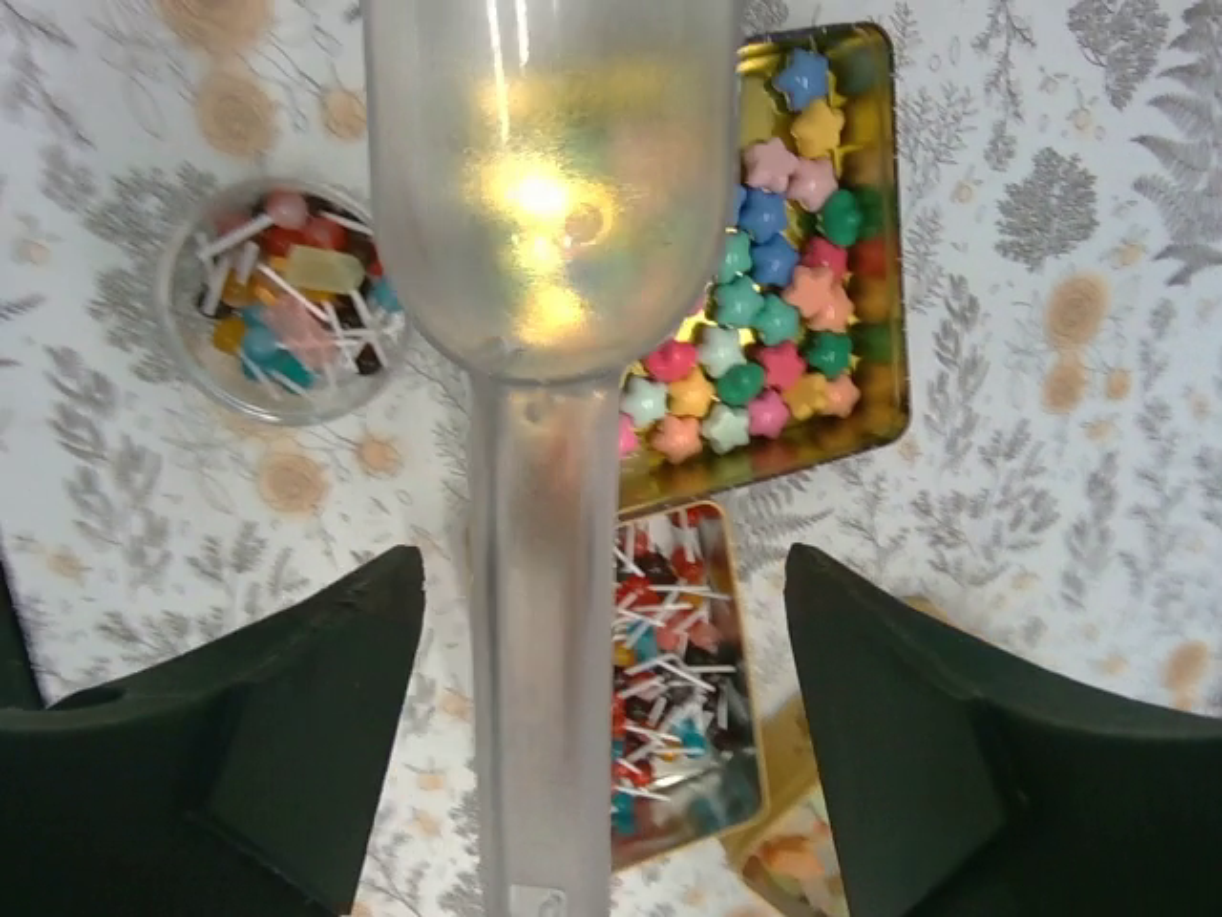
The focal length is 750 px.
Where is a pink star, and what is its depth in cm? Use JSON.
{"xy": [770, 163], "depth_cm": 31.6}
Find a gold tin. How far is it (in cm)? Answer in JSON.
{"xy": [652, 482], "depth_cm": 34.7}
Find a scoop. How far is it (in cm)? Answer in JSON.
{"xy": [554, 142], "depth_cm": 11.2}
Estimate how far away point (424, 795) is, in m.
0.39
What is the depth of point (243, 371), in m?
0.29
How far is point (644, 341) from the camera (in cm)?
12.2
